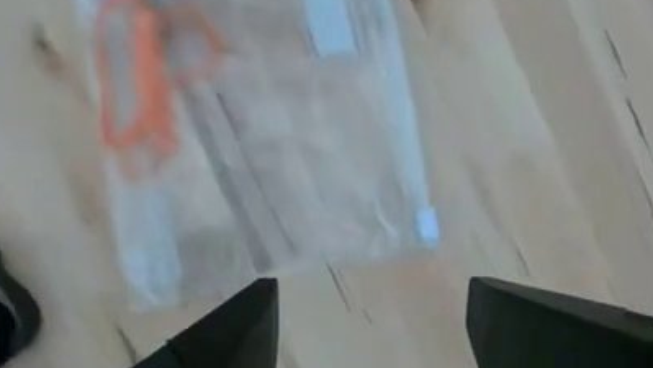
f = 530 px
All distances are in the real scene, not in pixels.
the spot at column 130, row 44 distance from the spot at column 334, row 323: 0.168 metres
depth at the spot at column 365, row 341: 0.261 metres
depth at the spot at column 136, row 100: 0.255 metres
the spot at column 110, row 269 depth: 0.244 metres
measured depth of the spot at column 243, row 359: 0.074 metres
